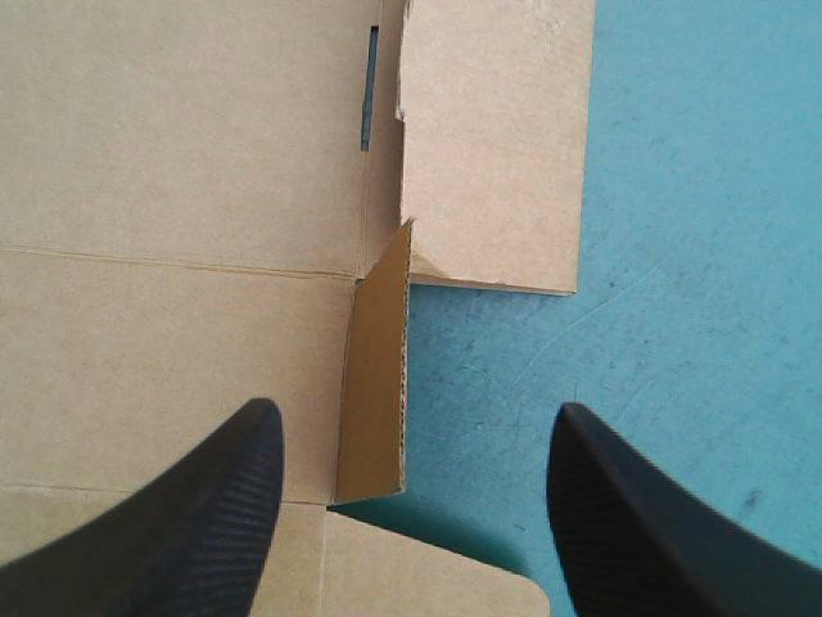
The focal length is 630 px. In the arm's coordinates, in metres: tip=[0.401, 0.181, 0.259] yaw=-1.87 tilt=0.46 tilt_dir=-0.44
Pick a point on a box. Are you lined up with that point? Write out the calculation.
Box: pixel (203, 193)
Where the gripper would land: (384, 381)
Gap right in the image ≈ -0.084 m
Gap up in the image ≈ 0.084 m
Image right, in the arm's axes = (cos(yaw), sin(yaw)) = (cos(-1.87), sin(-1.87)) = (-0.295, -0.956)
Image up, in the arm's axes = (-sin(yaw), cos(yaw)) = (0.956, -0.295)
Move = gap right × image right + gap up × image up = -0.084 × (-0.295, -0.956) + 0.084 × (0.956, -0.295) = (0.105, 0.056) m
Target = tip + move = (0.401, 0.181) + (0.105, 0.056) = (0.506, 0.237) m
Length of the move = √(0.105² + 0.056²) = 0.119 m
Lined up (within 0.02 m)? 0.119 ≥ 0.02, so no
